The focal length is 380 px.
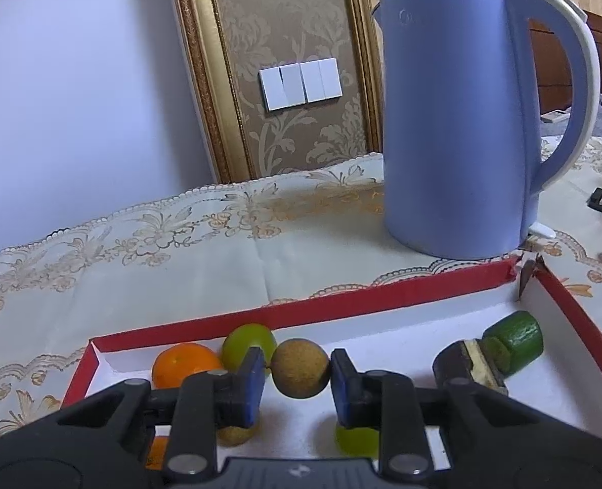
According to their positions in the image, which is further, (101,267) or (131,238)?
(131,238)

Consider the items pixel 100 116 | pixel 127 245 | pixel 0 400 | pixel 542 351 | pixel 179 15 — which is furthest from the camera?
pixel 100 116

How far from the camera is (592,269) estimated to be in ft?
0.838

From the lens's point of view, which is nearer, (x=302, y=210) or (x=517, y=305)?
(x=517, y=305)

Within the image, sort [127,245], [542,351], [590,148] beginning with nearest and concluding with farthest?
[542,351] → [127,245] → [590,148]

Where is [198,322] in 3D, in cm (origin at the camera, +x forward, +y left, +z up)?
(23.4, 6.6, -5.0)

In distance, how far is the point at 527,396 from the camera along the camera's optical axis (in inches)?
6.90

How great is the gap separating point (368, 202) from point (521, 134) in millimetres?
199

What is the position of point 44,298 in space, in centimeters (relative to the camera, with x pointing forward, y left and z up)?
(35.4, 29.1, -5.7)

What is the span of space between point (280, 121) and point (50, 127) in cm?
51.6

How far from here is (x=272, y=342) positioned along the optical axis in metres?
0.219

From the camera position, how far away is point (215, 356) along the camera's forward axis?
21.4 cm

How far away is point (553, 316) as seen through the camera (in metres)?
0.202

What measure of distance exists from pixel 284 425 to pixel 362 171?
0.385 metres

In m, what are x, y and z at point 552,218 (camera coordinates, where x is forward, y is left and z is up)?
(0.335, -0.266, 0.031)

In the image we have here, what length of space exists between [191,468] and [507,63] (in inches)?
11.90

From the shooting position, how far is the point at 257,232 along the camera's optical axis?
0.397 metres

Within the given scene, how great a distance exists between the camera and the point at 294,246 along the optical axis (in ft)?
1.193

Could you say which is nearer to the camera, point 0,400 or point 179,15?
point 0,400

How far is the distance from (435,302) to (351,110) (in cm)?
67.0

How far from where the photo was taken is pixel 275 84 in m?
0.726

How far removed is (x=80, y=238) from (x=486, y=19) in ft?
1.773

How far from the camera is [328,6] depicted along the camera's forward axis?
69.5 cm
